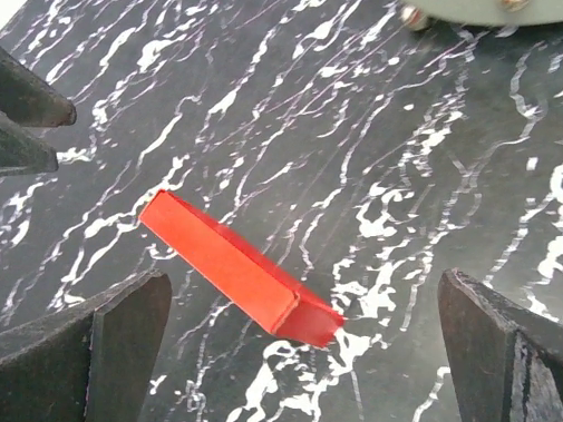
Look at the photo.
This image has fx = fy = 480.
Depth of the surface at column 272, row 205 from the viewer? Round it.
0.38 m.

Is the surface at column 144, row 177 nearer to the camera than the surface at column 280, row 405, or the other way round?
The surface at column 280, row 405.

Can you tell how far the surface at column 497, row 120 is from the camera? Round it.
0.34 m.

